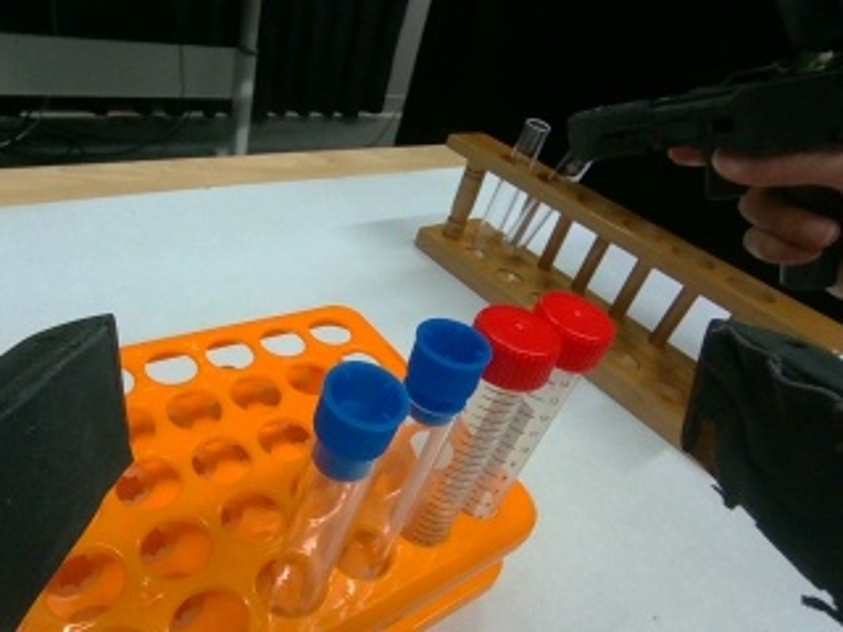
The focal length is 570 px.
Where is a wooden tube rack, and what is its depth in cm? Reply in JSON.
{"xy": [644, 375], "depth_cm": 32.5}
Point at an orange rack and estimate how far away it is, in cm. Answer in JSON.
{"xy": [175, 551], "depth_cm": 15.5}
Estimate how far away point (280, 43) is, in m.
2.208
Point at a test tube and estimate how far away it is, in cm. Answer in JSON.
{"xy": [449, 359], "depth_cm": 11.9}
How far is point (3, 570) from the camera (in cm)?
6.1
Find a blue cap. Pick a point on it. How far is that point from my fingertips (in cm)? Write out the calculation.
Where the fingertips would meet: pixel (399, 355), depth ≈ 11.4 cm
Blue cap: pixel (364, 401), depth ≈ 10.7 cm
Ahead = object depth - fingertip depth = 10.7 - 11.4 = -0.7 cm
Right of the fingertips ≈ -0.7 cm
Down from the fingertips ≈ 0.8 cm
Straight-line distance = √(ahead² + right² + down²) = √((-0.7)² + (-0.7)² + 0.8²) = 1.3 cm
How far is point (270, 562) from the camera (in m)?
0.153
